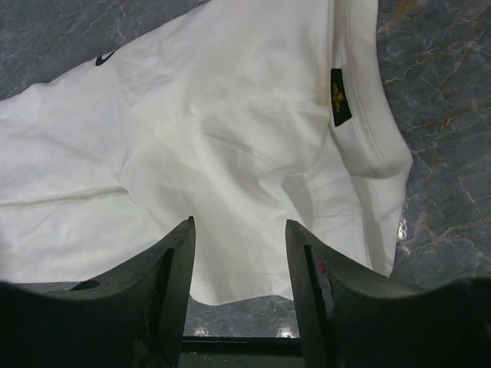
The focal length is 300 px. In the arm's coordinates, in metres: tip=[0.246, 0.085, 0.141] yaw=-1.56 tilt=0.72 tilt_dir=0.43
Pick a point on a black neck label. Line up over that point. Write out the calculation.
Black neck label: pixel (341, 113)
Spot straight below the gripper: (287, 180)
Error right in the image ≈ 0.042 m
Error up in the image ≈ 0.056 m
Image right, in the arm's axes = (cos(yaw), sin(yaw)) = (cos(-1.56), sin(-1.56)) = (0.011, -1.000)
Image up, in the arm's axes = (-sin(yaw), cos(yaw)) = (1.000, 0.011)
Move = error right × image right + error up × image up = 0.042 × (0.011, -1.000) + 0.056 × (1.000, 0.011) = (0.056, -0.041) m
New position = tip + move = (0.246, 0.085) + (0.056, -0.041) = (0.302, 0.044) m
Length of the move = √(0.056² + (-0.041)²) = 0.069 m
Lined up before moving (within 0.02 m)? 0.069 ≥ 0.02, so no
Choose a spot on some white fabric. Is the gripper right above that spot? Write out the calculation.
White fabric: pixel (203, 122)
Spot straight below the gripper: (287, 180)
Error right in the image ≈ -0.076 m
Error up in the image ≈ 0.049 m
Image right, in the arm's axes = (cos(yaw), sin(yaw)) = (cos(-1.56), sin(-1.56)) = (0.011, -1.000)
Image up, in the arm's axes = (-sin(yaw), cos(yaw)) = (1.000, 0.011)
Move = error right × image right + error up × image up = -0.076 × (0.011, -1.000) + 0.049 × (1.000, 0.011) = (0.048, 0.077) m
New position = tip + move = (0.246, 0.085) + (0.048, 0.077) = (0.294, 0.162) m
Length of the move = √(0.048² + 0.077²) = 0.091 m
Lined up (within 0.02 m)? 0.091 ≥ 0.02, so no
